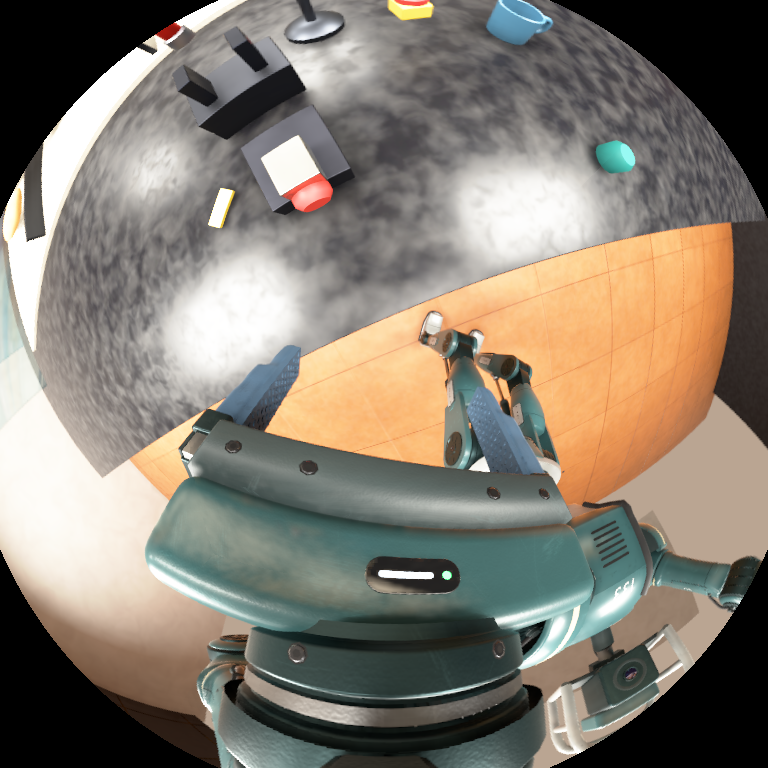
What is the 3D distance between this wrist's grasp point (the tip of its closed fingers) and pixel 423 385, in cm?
135.3

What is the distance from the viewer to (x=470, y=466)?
0.537 meters

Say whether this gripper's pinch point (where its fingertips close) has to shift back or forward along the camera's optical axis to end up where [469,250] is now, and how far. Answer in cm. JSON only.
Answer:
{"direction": "forward", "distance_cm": 12.1}

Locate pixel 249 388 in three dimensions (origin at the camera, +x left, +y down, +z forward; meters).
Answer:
(0.057, 0.002, 0.096)

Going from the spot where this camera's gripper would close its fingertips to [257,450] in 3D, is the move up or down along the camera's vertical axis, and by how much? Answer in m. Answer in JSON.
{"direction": "down", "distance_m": 0.019}

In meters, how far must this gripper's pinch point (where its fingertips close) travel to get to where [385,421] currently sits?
1.495

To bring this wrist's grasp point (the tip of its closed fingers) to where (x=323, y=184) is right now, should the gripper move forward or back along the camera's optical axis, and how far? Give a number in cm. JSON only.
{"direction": "forward", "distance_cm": 3.8}

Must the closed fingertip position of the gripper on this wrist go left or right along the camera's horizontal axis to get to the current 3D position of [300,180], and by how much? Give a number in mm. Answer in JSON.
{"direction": "left", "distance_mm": 81}

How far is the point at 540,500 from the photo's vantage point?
0.201 feet

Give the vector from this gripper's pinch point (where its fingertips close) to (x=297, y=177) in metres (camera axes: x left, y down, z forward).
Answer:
(0.084, -0.191, 0.017)

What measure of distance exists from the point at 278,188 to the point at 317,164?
45mm

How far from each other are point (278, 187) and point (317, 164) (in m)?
0.044

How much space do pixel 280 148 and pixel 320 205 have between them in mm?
82

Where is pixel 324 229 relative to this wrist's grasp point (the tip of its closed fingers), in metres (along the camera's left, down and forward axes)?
(0.076, -0.188, 0.111)

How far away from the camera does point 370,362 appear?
1.416 metres

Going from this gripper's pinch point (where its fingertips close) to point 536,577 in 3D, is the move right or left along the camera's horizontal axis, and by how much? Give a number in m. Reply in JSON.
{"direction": "right", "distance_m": 0.032}

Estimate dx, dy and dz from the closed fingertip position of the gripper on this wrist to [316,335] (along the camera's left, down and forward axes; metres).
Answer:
(0.097, -0.065, 0.183)

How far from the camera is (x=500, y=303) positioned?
121.8 centimetres

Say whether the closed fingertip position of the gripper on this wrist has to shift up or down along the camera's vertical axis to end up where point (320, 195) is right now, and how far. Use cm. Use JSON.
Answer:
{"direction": "up", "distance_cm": 18.5}

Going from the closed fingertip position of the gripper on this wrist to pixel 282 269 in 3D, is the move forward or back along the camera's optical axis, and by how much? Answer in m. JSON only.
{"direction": "forward", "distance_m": 0.136}
